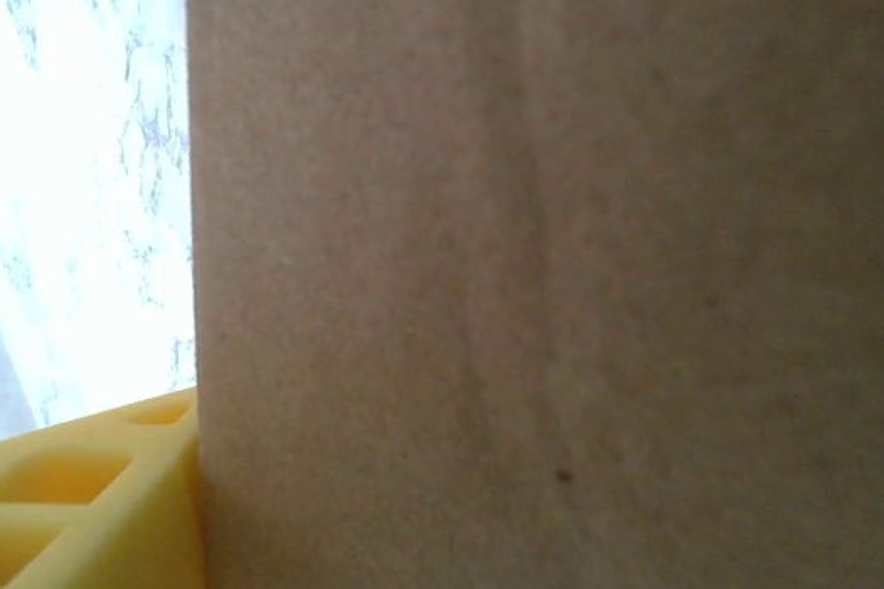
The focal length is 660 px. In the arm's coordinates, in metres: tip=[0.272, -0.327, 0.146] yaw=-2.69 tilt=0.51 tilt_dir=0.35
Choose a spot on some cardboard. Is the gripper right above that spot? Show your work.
Cardboard: pixel (581, 122)
Where the gripper would land: (438, 417)
Offset right in the picture ≈ 0.019 m
Offset up in the picture ≈ 0.051 m
Picture right, in the arm's axes = (cos(yaw), sin(yaw)) = (cos(-2.69), sin(-2.69)) = (-0.900, -0.436)
Picture up, in the arm's axes = (-sin(yaw), cos(yaw)) = (0.436, -0.900)
Move = offset right * picture right + offset up * picture up = 0.019 * (-0.900, -0.436) + 0.051 * (0.436, -0.900) = (0.005, -0.054) m
Goal = tip + move = (0.272, -0.327) + (0.005, -0.054) = (0.277, -0.381) m
Length of the move = sqrt(0.005^2 + (-0.054)^2) = 0.054 m
Lined up (within 0.02 m)? 0.054 >= 0.02, so no
